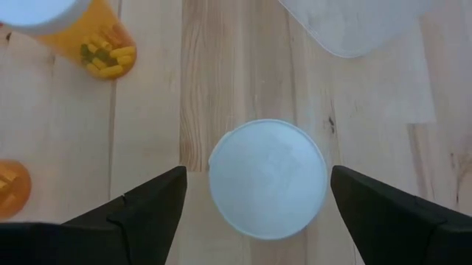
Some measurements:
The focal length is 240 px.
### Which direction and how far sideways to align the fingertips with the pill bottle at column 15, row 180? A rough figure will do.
left 14 centimetres

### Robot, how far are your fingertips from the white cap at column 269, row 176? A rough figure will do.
2 centimetres

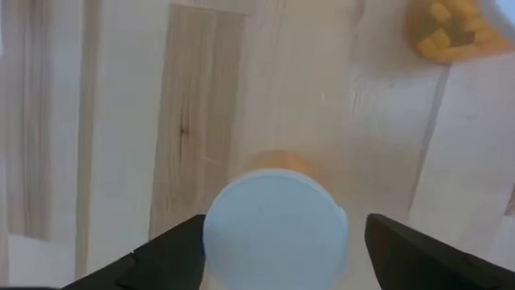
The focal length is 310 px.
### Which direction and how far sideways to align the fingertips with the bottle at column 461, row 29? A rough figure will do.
right 7 centimetres

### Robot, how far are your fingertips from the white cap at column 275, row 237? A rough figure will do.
2 centimetres

